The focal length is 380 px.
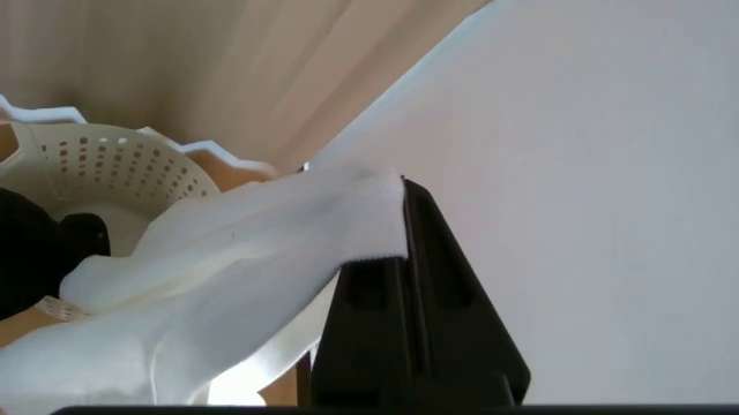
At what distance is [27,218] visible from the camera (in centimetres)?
59.7

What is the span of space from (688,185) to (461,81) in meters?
0.497

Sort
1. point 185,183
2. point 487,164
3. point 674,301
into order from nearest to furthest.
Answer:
point 674,301, point 487,164, point 185,183

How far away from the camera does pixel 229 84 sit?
1012 millimetres

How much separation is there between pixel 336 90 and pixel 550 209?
25.88 inches

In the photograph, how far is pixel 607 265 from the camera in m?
0.607

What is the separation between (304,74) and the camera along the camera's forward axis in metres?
1.001

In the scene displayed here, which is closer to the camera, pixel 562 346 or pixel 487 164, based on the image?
pixel 562 346

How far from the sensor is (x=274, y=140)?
1264 millimetres

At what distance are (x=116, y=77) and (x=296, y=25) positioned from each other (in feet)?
1.597

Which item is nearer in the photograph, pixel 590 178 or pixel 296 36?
pixel 590 178

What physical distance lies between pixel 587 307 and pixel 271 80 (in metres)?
0.895

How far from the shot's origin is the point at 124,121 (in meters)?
1.089

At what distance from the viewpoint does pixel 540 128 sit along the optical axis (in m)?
0.716

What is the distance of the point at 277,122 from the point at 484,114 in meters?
0.650

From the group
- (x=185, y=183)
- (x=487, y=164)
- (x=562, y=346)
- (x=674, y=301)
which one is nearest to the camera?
(x=674, y=301)

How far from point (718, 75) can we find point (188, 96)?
3.693 ft

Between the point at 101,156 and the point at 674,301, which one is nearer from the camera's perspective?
the point at 674,301

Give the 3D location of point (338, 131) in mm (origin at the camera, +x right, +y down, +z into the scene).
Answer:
(-92, -246, 1219)

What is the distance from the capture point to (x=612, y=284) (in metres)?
0.601

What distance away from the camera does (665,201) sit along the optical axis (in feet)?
1.827

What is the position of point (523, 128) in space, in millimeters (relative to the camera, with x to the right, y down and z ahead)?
(310, -157, 743)

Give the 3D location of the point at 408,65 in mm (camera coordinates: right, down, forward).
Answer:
(107, -374, 983)
